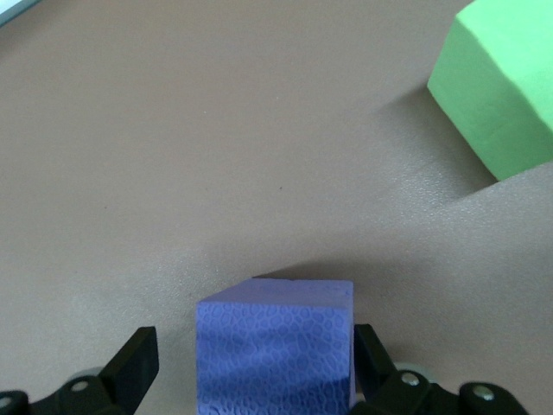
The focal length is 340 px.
Query: With a barrier placed midway between the green block seen at (501, 82) and the purple block seen at (275, 347), which side of it in the image, left or right, would the arm reach to grab the green block seen at (501, 82)?
Result: Right.
Query: Which side of the purple block seen at (275, 347), right or left from the camera's view, can a gripper come in from sideways with no risk of bumping the green block seen at (501, 82)?
Result: Left.
